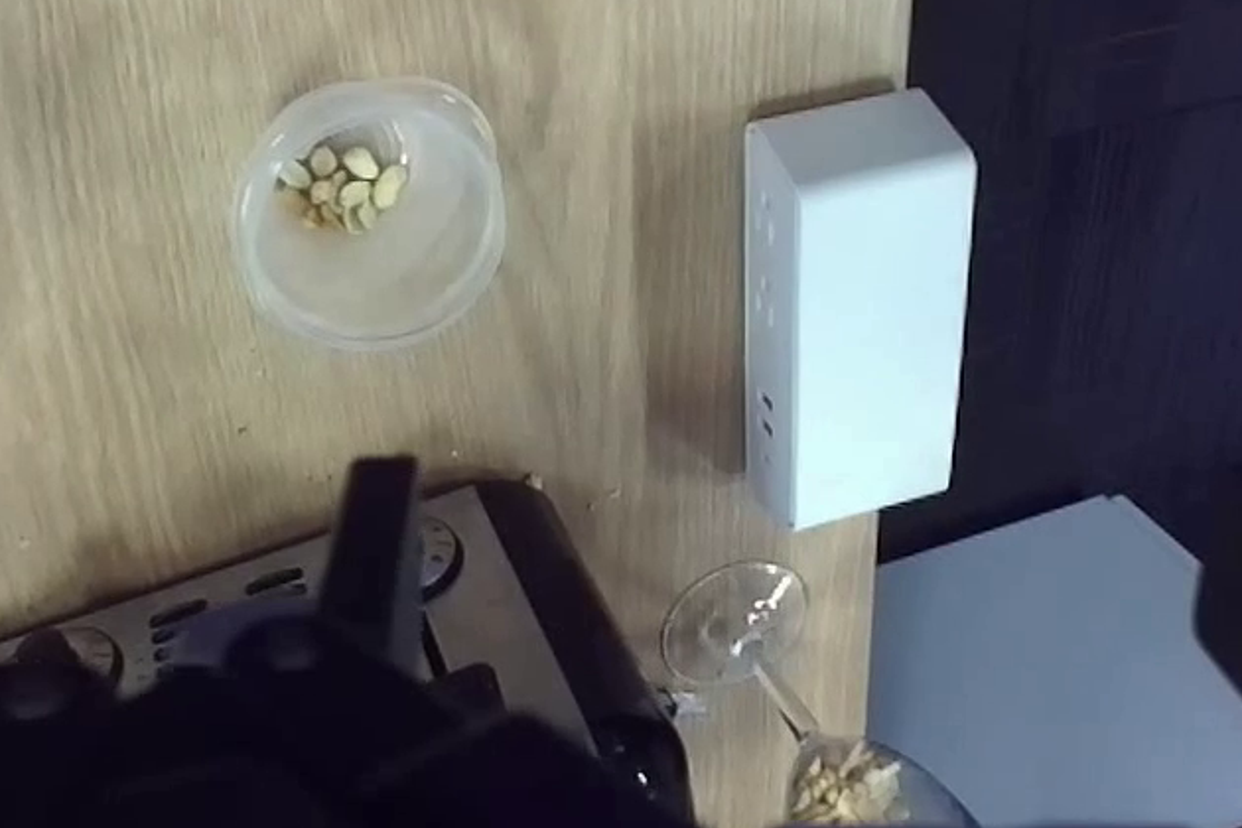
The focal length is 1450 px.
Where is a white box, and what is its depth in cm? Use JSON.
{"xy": [862, 170], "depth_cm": 56.6}
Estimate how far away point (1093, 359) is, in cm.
193.4
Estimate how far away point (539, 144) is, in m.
0.575
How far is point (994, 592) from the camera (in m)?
1.877
